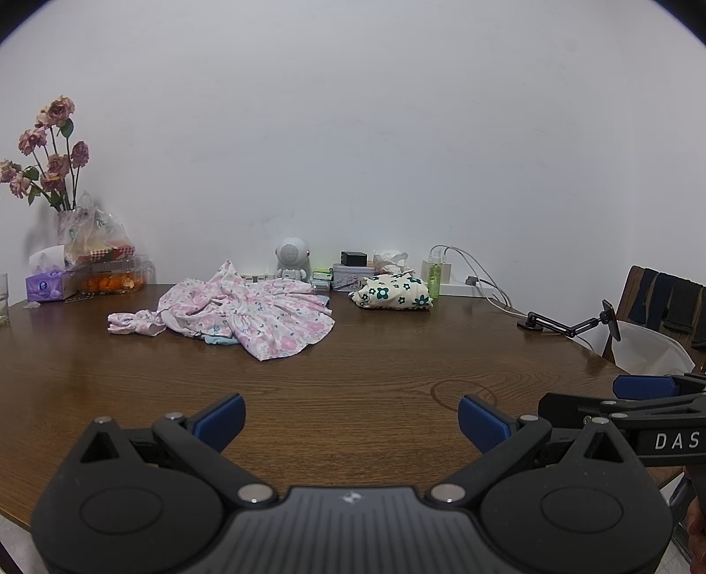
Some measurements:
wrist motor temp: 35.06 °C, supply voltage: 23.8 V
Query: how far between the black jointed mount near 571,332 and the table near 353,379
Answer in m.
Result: Roughly 0.506 m.
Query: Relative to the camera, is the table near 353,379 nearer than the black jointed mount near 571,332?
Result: yes
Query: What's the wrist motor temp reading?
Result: 35.06 °C
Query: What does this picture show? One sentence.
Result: A gripper's view of a wooden table with a rumpled printed cloth and assorted household items near a white wall.
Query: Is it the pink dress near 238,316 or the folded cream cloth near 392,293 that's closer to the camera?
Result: That would be the pink dress.
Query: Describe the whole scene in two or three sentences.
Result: A brown wooden table stands against a plain white wall, with crumpled floral cloth on it and a row of small items along the back. Dusty pink flowers and a purple tissue box are at the left, and a black jointed arm and a chair with dark cloth over it are at the right. A dark gripper with blue pads fills the foreground.
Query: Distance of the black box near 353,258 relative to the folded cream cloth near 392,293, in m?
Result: 0.214 m or so.
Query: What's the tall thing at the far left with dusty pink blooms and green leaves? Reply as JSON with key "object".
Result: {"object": "flowers"}
